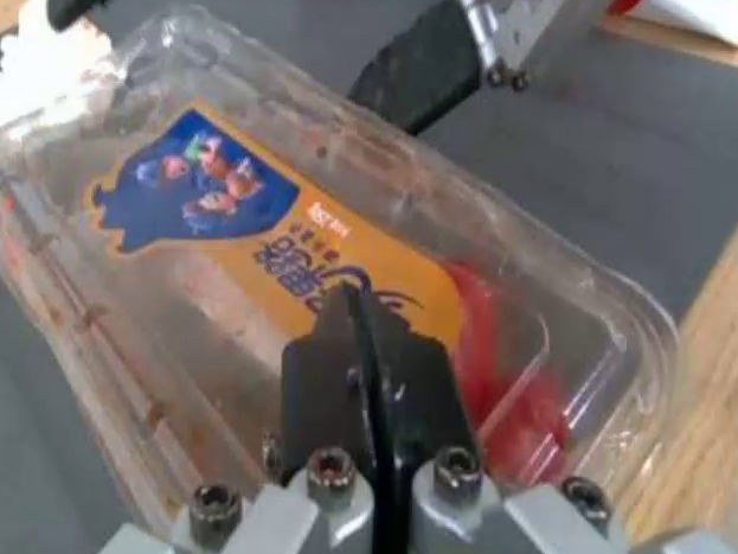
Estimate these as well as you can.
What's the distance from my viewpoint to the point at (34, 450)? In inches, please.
The camera is 6.1in from the point at (34, 450).
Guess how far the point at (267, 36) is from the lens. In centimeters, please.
Approximately 31.7cm.
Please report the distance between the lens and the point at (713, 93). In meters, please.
0.258m, roughly.
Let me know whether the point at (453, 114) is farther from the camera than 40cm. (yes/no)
No.
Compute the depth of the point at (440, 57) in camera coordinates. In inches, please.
Maybe 7.3in.
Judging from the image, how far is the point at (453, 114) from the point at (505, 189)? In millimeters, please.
Estimated: 46mm.
